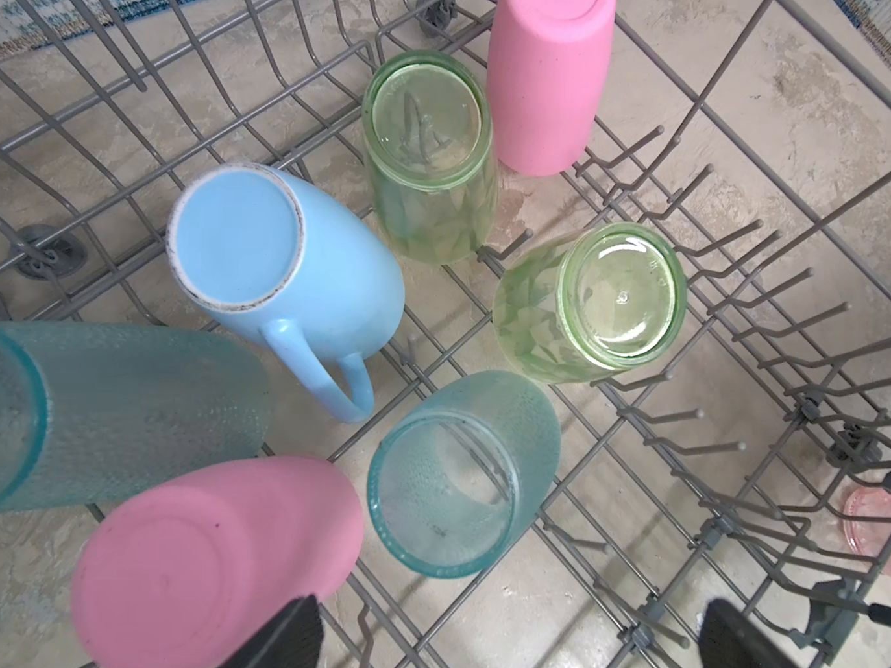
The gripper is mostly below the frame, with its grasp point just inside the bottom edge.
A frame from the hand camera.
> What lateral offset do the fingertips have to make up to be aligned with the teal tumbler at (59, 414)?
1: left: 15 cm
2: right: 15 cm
1: left: 15 cm
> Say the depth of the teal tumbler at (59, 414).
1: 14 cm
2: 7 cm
1: 14 cm
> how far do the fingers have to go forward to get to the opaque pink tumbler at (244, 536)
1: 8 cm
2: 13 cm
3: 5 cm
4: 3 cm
3: 5 cm
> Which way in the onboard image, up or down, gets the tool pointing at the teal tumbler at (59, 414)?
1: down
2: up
2: up
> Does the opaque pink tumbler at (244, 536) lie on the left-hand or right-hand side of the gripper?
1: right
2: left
2: left
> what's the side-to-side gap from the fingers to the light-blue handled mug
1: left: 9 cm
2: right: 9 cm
1: left: 9 cm
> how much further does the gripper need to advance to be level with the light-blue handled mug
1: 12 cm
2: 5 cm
1: 12 cm
